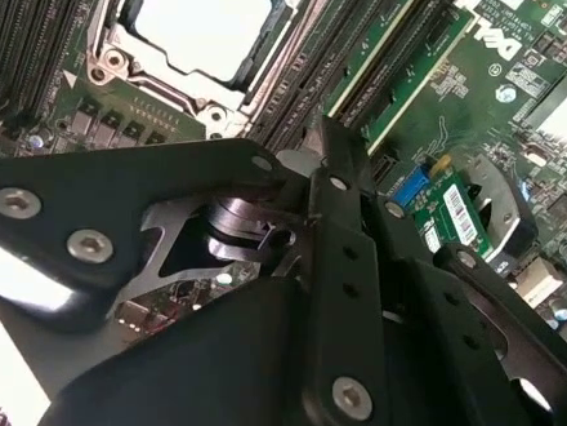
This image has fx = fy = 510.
Along the viewing direction, how far away is the surface at 218,407?
Answer: 6.6 cm.
Camera distance of the surface at 21,418?
Answer: 7.3 cm.
Would the surface at 480,54 be farther from the viewpoint than the surface at 445,320? (Y/N)
Answer: Y.
Which of the surface at 52,217 and the surface at 219,27 is at the greater distance from the camera?
Answer: The surface at 219,27.
Straight-line distance, the surface at 445,320 to the surface at 21,418?
Answer: 6.7 cm.
Estimate the camera's range to the surface at 389,275.
Answer: 11.1 cm.
